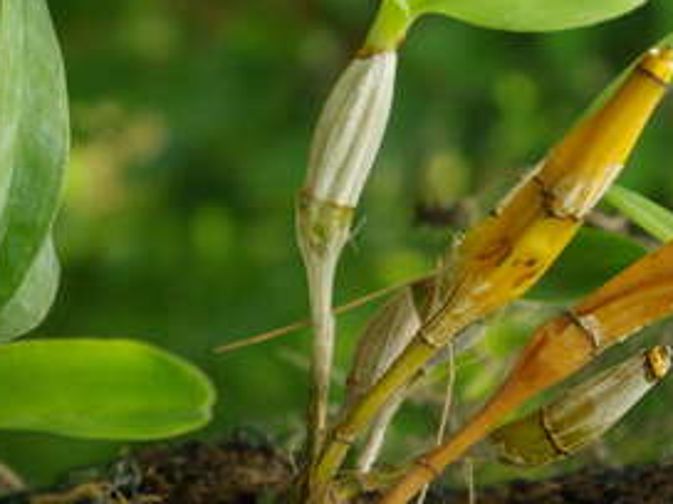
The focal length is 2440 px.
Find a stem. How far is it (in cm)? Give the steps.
Position in the image: (320, 275)
Opposite edges: (315, 453), (322, 201)
Size in the image = √((322 - 315)² + (453 - 201)²) = 252 px
Real size ≈ 3.4 cm
Depth = focal length × real size / size in the image = 2440 × 3.4 / 252 = 32.9 cm
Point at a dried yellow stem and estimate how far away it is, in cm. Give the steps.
Position in the image: (513, 240)
Opposite edges: (310, 492), (671, 53)
Size in the image = √((671 - 310)² + (492 - 53)²) = 568 px
Real size ≈ 7.4 cm
Depth = focal length × real size / size in the image = 2440 × 7.4 / 568 = 31.8 cm
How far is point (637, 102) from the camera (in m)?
0.308
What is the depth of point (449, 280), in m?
0.325
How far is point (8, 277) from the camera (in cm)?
33.6
